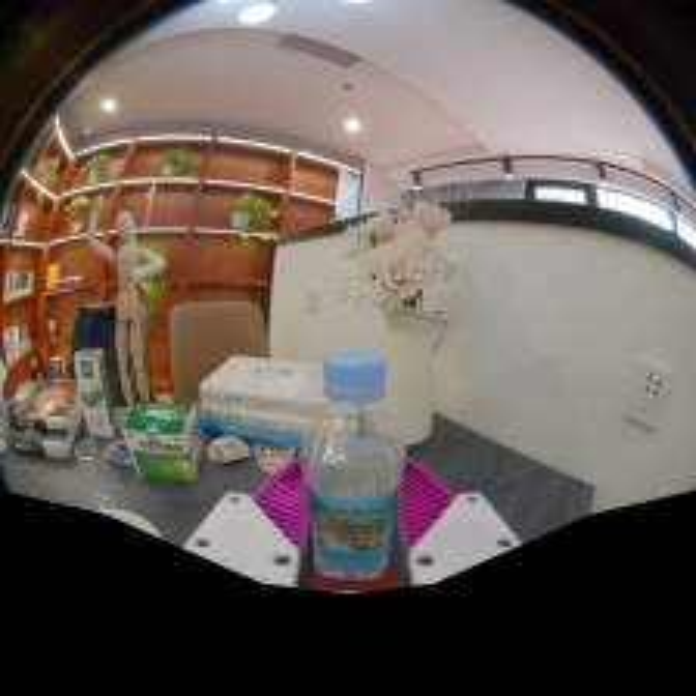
In the comparison between the surface at column 256, row 256 and the grey worktop at column 514, row 467, the closer to the camera is the grey worktop at column 514, row 467.
The camera sees the white partition wall at column 545, row 327 at a depth of 34.5 centimetres.
Between the blue label at column 352, row 532 and the surface at column 132, row 256, the one more in the foreground is the blue label at column 352, row 532.
From where the picture was taken, the surface at column 312, row 358 is about 92.4 centimetres away.
The surface at column 274, row 296 appears at a camera distance of 119.2 centimetres.
